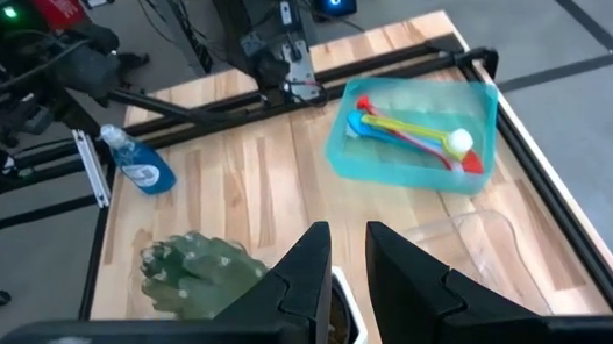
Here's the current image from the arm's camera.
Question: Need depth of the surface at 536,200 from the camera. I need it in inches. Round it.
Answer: Around 21 inches

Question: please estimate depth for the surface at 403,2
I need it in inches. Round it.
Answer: Around 91 inches

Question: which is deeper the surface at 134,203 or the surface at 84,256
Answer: The surface at 84,256

